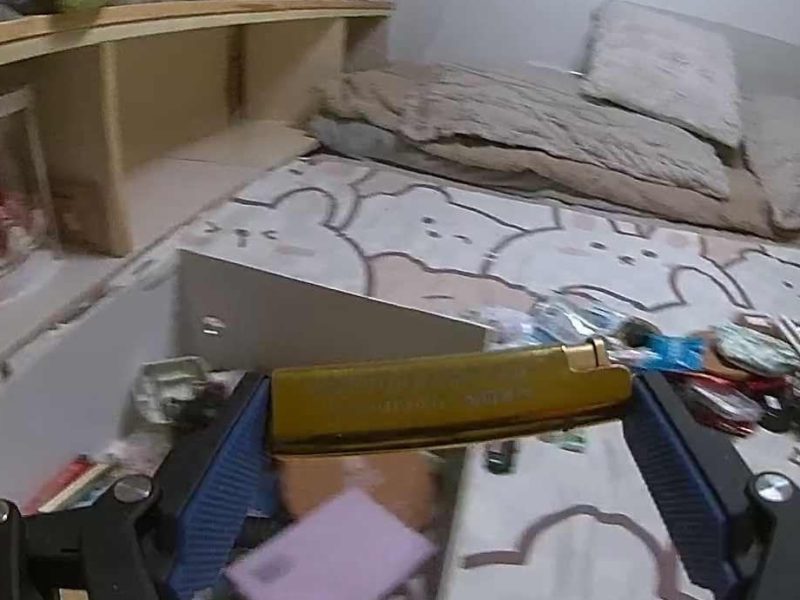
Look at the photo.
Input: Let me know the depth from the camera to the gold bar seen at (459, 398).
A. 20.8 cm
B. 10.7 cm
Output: B. 10.7 cm
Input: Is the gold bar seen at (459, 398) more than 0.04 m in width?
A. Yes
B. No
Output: B. No
